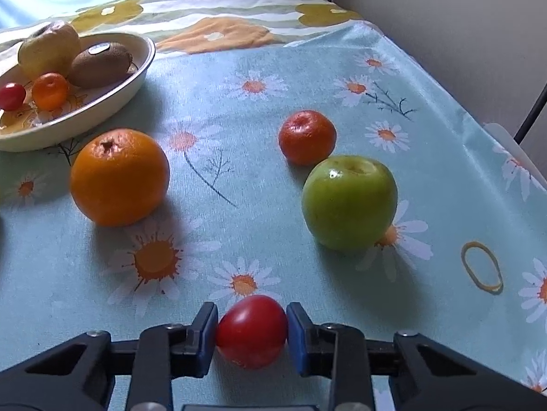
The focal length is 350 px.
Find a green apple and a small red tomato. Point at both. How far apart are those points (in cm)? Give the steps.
Green apple: at (348, 202), depth: about 16.3 cm
Small red tomato: at (252, 332), depth: about 12.3 cm
Offset in the image plane: about 6.9 cm
Depth offset = 16.3 - 12.3 = 4.0 cm
Straight-line distance = sqrt(offset in the image plane^2 + depth offset^2) = sqrt(6.9^2 + 4.0^2) = 8.0 cm
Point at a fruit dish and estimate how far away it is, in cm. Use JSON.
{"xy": [133, 81], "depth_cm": 25.0}
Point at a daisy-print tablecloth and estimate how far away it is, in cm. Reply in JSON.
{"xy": [291, 81], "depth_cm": 30.7}
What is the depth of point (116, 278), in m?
0.183
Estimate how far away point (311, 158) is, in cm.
22.4
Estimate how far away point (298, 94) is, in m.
0.293
